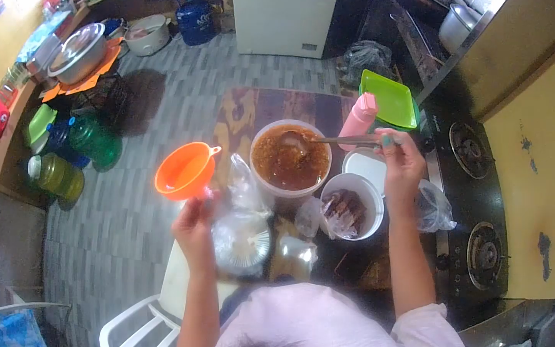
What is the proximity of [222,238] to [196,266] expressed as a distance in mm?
240

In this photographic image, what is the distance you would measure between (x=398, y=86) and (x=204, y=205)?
2.359 ft

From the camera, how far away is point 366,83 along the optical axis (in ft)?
2.272

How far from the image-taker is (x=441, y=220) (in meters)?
0.524

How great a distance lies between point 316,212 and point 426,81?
29.23 inches

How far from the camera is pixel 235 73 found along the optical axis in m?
1.739

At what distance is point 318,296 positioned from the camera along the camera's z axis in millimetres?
359

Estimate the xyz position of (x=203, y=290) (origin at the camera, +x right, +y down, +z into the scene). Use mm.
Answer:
(-109, 167, 302)

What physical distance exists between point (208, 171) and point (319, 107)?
604mm

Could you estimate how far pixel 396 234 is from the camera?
1.035 ft

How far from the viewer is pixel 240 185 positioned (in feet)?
2.013

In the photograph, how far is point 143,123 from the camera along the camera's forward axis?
1.497 m

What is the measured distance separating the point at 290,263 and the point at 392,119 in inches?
20.33

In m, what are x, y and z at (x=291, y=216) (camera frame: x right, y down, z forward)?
(0.038, 0.117, 0.636)

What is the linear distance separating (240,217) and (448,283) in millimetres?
637

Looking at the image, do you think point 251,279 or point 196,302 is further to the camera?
point 251,279

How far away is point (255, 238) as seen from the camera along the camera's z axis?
23.87 inches

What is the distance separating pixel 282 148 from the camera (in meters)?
0.486

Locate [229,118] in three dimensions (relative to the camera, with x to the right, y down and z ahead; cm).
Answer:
(-15.6, -18.2, 75.9)
